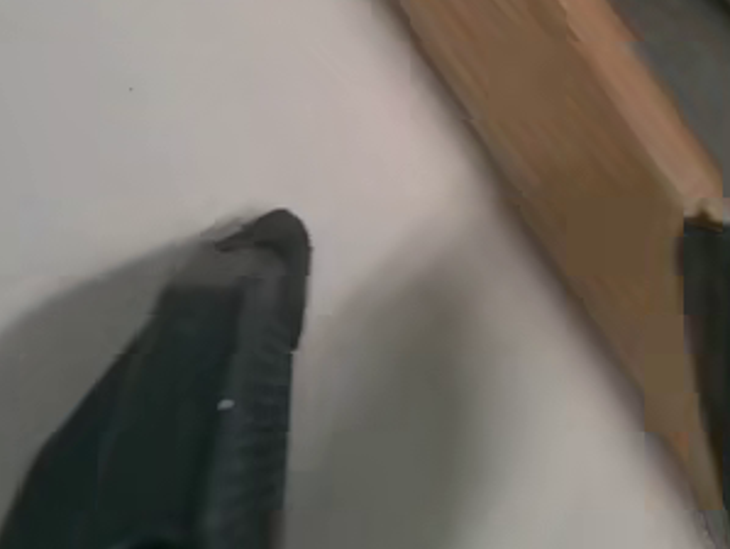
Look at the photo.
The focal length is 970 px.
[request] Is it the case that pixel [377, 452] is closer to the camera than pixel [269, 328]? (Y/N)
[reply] N
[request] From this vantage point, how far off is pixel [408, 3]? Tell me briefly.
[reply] Around 0.126 m.
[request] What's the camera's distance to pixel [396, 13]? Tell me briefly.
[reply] Looks like 0.130 m.
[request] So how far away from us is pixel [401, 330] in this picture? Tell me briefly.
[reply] 0.116 m from the camera.
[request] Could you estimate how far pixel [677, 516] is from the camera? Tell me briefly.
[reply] Looks like 0.133 m.
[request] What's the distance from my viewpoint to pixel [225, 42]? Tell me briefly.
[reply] Depth: 0.114 m.
